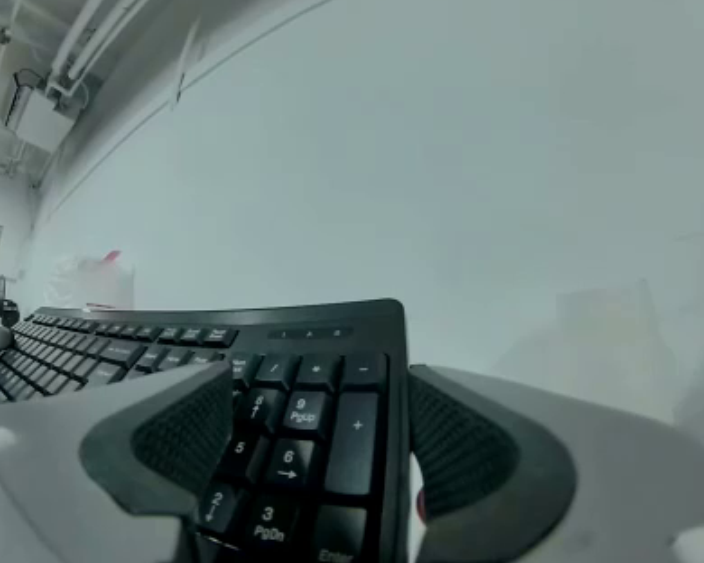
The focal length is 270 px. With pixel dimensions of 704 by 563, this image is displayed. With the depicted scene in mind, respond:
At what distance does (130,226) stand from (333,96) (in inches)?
39.07

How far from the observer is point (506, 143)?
1.417 ft

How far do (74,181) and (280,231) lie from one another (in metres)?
2.540

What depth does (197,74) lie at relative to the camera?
0.882 meters

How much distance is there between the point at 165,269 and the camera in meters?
0.766

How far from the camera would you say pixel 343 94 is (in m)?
0.576

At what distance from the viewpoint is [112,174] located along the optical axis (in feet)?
3.720

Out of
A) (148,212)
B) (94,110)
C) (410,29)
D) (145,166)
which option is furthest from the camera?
(94,110)

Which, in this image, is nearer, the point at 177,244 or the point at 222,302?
the point at 222,302

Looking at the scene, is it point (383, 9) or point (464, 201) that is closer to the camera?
point (464, 201)

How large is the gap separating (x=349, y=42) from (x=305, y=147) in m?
0.362

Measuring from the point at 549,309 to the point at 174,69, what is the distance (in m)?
1.929

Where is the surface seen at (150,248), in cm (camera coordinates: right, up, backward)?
(-72.1, 9.5, -82.2)

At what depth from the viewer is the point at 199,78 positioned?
0.879 m

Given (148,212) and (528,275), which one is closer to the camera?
(528,275)

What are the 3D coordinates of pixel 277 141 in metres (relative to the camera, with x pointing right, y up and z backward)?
(-0.195, 0.369, -0.639)

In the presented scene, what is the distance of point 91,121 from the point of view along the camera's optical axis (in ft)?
5.616

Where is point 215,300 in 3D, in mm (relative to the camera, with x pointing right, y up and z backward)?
(-347, -58, -656)

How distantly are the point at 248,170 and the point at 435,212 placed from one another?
0.510 m

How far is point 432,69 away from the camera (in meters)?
0.494

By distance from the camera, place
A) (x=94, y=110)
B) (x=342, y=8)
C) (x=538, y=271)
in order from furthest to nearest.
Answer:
(x=94, y=110) > (x=342, y=8) > (x=538, y=271)

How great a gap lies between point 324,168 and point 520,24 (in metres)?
0.595

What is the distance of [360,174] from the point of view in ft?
1.765
